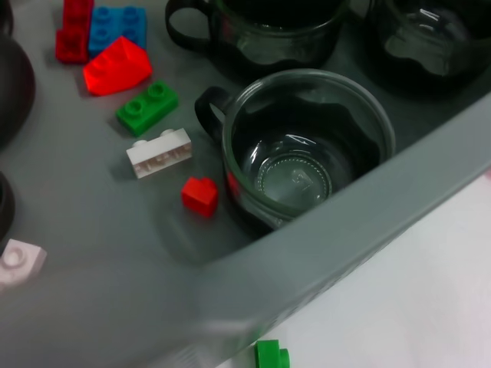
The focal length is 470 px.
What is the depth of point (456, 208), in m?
0.25
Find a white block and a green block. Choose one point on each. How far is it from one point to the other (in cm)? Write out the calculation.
White block: at (159, 152), depth: about 23.8 cm
Green block: at (147, 107), depth: about 25.4 cm
Offset across the image: about 2.7 cm
Depth offset = 25.4 - 23.8 = 1.6 cm
Straight-line distance = sqrt(offset across the image^2 + depth offset^2) = sqrt(2.7^2 + 1.6^2) = 3.1 cm
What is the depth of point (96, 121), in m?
0.26
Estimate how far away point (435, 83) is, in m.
0.26
